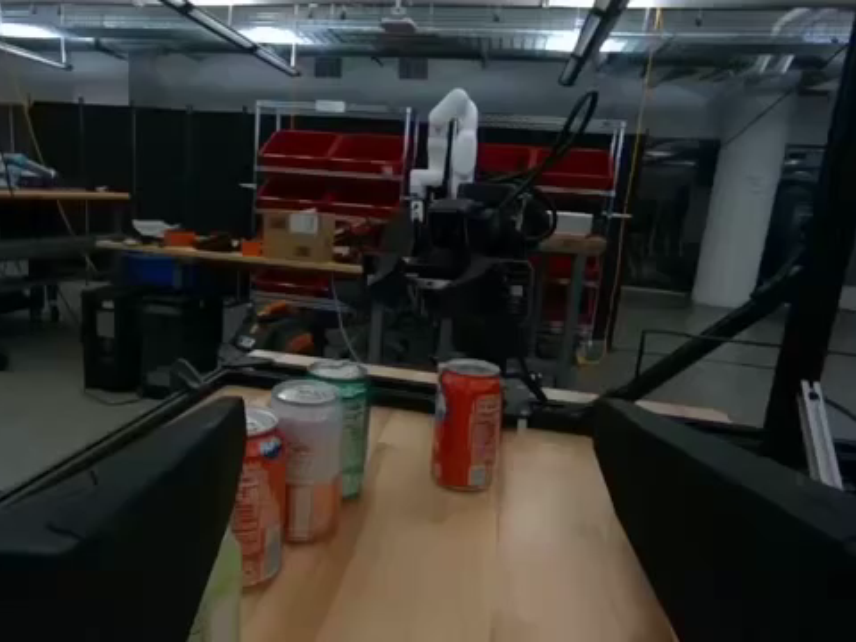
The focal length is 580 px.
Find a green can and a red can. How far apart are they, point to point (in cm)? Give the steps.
Green can: at (341, 373), depth ≈ 52.5 cm
Red can: at (468, 402), depth ≈ 55.1 cm
Offset across the image ≈ 12.3 cm
Depth offset = 55.1 − 52.5 = 2.6 cm
Total distance = √(offset across the image² + depth offset²) = √(12.3² + 2.6²) = 12.6 cm
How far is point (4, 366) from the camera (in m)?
3.348
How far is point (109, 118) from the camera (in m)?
4.276
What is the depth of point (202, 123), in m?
4.185
